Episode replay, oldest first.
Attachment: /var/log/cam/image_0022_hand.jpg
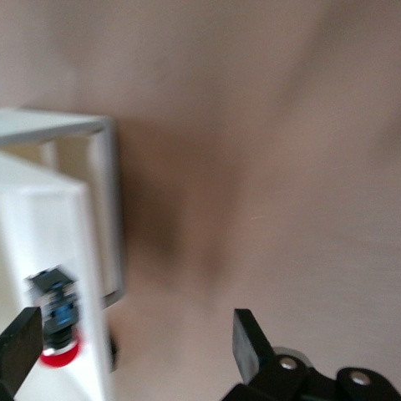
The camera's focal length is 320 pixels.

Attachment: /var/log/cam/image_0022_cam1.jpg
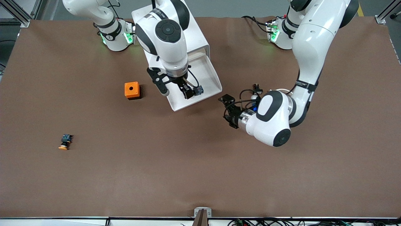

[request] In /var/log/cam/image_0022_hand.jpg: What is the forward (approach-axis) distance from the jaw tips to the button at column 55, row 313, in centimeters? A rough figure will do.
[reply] Projected onto the approach axis, the distance from the fingertips to the button at column 55, row 313 comes to 9cm.
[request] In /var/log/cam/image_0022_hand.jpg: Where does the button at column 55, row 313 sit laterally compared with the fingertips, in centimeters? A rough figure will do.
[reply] To be in line with the button at column 55, row 313, the fingertips should slide 7cm to the left.
